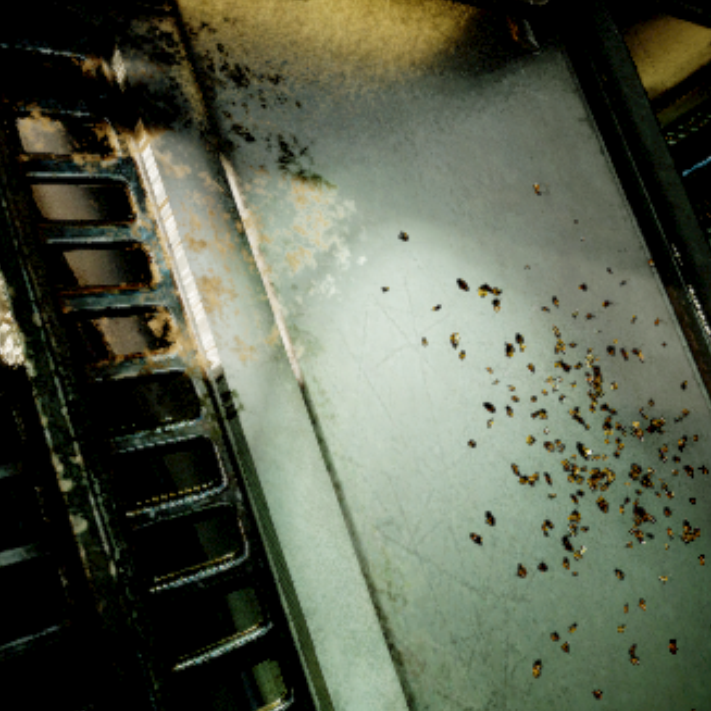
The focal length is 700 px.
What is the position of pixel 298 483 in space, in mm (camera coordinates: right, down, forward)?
(-104, 234, 1227)

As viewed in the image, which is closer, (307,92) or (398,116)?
(307,92)

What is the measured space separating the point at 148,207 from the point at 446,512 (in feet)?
2.80

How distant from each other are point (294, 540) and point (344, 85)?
1.14 metres

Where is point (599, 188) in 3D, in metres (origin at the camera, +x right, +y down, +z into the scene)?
(0.74, -0.50, 2.45)

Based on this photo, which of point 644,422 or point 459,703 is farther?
point 644,422

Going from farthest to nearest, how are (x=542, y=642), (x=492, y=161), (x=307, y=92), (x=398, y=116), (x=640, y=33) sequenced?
(x=640, y=33) > (x=492, y=161) > (x=398, y=116) > (x=307, y=92) > (x=542, y=642)

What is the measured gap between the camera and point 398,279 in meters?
1.66

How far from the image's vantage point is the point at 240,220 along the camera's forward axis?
54.2 inches

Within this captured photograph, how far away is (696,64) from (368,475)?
14.6 ft

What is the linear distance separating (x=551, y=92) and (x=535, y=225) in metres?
0.59

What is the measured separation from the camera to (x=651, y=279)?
246 centimetres

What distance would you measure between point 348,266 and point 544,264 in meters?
0.74

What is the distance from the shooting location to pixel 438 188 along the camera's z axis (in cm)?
189

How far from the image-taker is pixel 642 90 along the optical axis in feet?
9.72

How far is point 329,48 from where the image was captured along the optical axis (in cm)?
182

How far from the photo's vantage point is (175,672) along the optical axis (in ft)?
3.21

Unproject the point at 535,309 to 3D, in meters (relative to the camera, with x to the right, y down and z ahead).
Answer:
(0.46, -0.10, 1.97)

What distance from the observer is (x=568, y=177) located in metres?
2.35

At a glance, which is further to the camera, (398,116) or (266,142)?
(398,116)

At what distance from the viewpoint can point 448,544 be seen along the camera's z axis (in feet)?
4.75

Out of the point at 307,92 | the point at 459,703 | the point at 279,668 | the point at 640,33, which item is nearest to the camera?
the point at 279,668

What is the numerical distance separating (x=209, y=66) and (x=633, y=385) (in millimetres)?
1440
